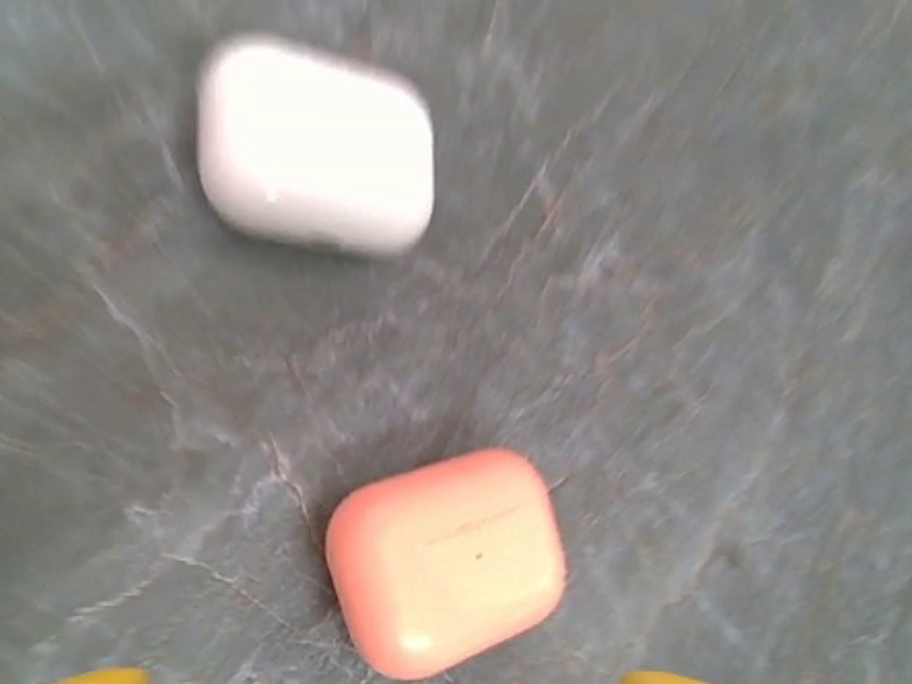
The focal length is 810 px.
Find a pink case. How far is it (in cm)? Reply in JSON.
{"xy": [445, 559], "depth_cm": 18.0}
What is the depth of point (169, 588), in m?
0.169
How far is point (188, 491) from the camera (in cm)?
17.5
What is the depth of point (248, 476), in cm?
18.3
